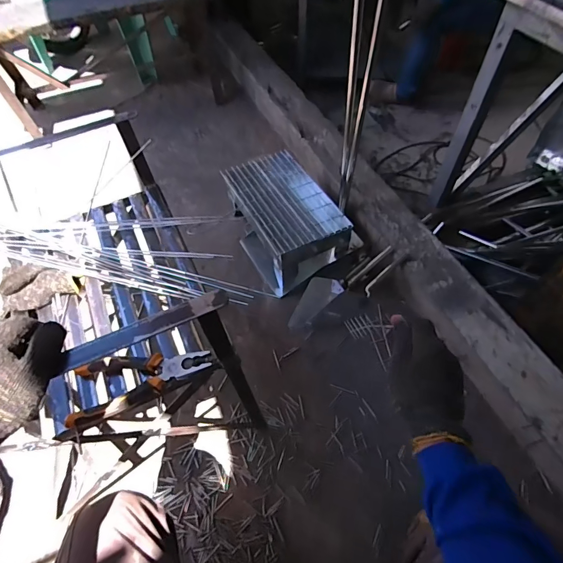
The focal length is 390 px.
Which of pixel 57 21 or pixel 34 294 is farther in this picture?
pixel 57 21

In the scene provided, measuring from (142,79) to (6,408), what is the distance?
1.854 m

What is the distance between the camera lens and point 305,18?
2005 millimetres

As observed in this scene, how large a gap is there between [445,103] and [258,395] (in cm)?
190.8

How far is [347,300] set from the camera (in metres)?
1.048

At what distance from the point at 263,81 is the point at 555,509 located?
1697 mm

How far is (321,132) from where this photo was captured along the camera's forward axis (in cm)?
142.4

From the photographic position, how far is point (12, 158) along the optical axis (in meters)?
1.397

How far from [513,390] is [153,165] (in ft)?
4.459

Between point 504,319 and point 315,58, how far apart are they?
1807 millimetres

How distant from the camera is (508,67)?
77.94 inches

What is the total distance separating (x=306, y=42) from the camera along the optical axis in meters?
2.093

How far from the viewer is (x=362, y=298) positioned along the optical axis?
3.400 feet

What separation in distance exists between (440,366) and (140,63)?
1.910m

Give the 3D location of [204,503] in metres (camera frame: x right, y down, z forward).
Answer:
(-0.161, 0.464, 0.811)

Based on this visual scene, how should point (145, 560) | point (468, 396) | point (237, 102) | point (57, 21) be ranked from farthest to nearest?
point (237, 102)
point (57, 21)
point (468, 396)
point (145, 560)

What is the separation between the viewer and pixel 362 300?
3.392 ft

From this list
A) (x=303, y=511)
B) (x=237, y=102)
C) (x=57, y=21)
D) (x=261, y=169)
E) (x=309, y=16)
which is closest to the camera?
(x=303, y=511)

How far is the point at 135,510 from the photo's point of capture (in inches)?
19.25

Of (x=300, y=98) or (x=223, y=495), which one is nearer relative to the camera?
(x=223, y=495)

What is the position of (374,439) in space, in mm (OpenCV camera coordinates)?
(212, 361, 885)

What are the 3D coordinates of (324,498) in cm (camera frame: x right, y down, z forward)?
(9.1, 45.3, 81.0)

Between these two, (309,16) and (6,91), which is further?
(309,16)
